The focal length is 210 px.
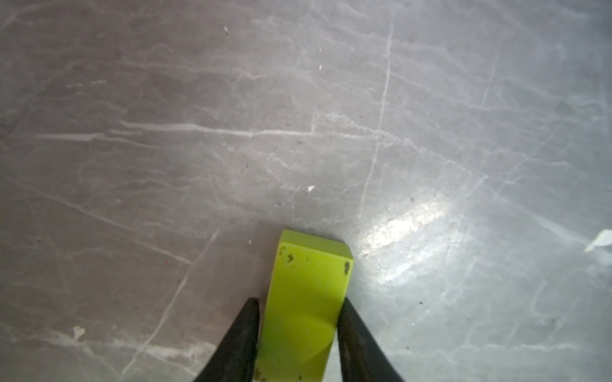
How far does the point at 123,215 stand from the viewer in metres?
0.100

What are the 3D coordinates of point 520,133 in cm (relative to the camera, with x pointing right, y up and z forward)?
(9.1, 2.0, 8.8)

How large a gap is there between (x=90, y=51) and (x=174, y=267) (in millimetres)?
95

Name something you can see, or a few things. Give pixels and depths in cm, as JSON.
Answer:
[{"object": "flat lime-green wooden brick", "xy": [308, 284], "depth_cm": 8.3}, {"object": "grey marble tabletop", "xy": [198, 132], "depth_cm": 9.3}]

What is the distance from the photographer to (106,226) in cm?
10.1

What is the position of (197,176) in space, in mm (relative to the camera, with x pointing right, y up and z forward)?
(-45, 5, 96)

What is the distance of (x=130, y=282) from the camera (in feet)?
0.342

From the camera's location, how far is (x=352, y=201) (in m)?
0.095

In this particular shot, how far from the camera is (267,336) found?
0.286 ft

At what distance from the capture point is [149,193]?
98mm

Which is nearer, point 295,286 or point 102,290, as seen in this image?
point 295,286

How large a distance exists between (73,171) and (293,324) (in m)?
0.117

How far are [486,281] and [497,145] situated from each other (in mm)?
56

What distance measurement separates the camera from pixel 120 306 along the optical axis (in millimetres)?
106

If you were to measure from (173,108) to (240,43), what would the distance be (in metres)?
0.038

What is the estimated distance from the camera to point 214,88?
9.1 centimetres
